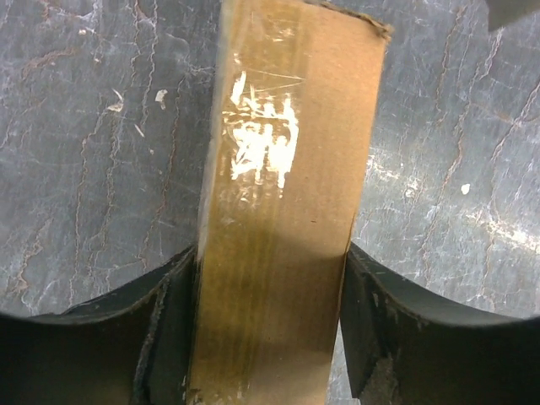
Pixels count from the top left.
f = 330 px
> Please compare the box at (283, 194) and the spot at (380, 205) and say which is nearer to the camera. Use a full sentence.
Of the box at (283, 194) and the spot at (380, 205), the lower depth value goes to the box at (283, 194).
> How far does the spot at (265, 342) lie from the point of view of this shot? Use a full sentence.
Seen from the camera, the spot at (265, 342) lies at a depth of 11.3 cm.
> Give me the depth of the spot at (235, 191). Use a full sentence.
The spot at (235, 191) appears at a camera distance of 10.7 cm.
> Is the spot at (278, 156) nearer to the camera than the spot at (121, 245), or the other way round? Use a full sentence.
For the spot at (121, 245) versus the spot at (278, 156), closer to the camera is the spot at (278, 156).
